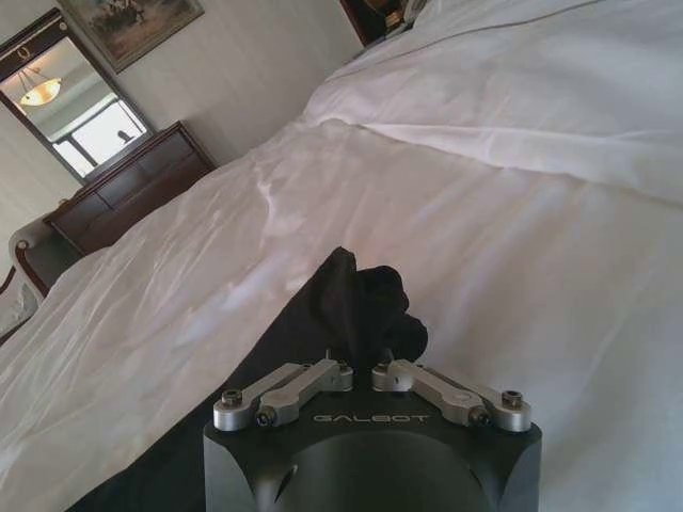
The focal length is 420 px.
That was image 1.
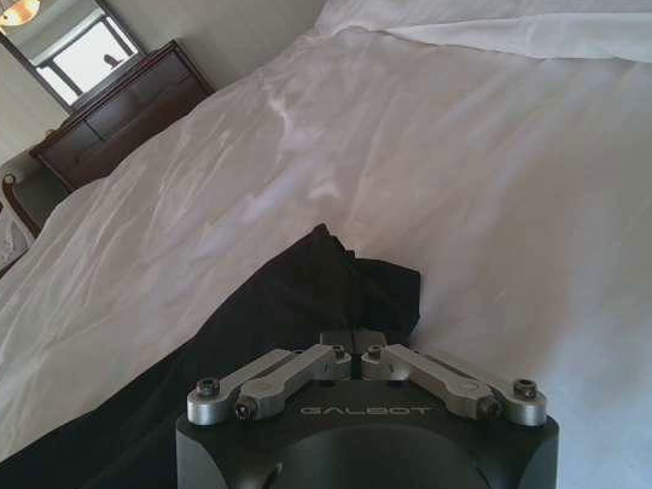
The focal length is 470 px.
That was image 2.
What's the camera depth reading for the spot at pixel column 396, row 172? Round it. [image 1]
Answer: approximately 0.5 m
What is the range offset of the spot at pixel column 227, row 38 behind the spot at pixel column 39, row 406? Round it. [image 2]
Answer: approximately 2.9 m
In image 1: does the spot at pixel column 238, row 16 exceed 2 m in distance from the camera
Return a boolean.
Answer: true
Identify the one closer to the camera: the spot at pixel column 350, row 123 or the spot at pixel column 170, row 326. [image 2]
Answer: the spot at pixel column 170, row 326
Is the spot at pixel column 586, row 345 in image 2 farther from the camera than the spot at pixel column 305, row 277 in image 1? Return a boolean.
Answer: false
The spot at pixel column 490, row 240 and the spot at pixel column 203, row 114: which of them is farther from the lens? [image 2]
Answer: the spot at pixel column 203, row 114
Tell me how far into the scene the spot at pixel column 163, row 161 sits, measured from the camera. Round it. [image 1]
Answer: approximately 2.9 m
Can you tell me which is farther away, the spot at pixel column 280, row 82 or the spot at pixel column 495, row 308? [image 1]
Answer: the spot at pixel column 280, row 82
